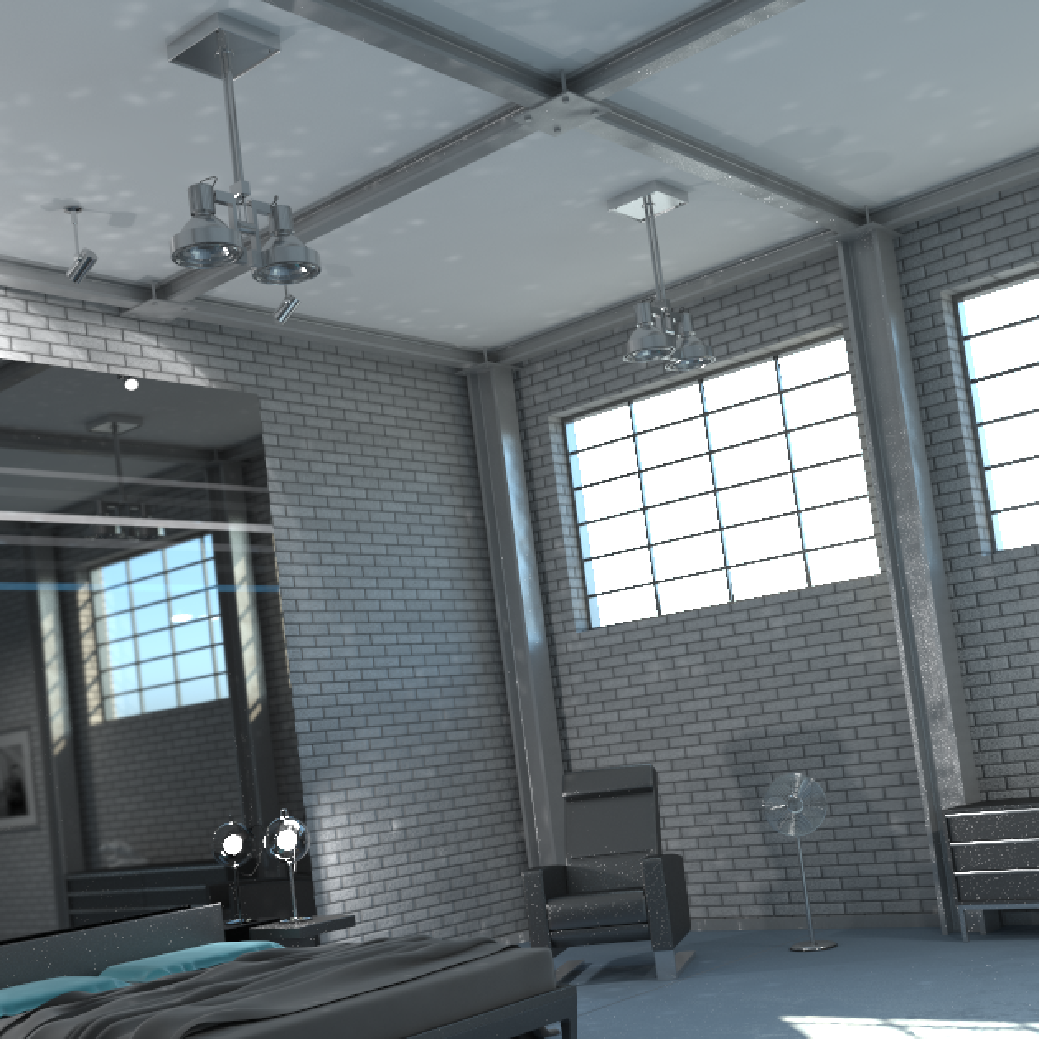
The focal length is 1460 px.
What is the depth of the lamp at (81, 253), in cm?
682.9
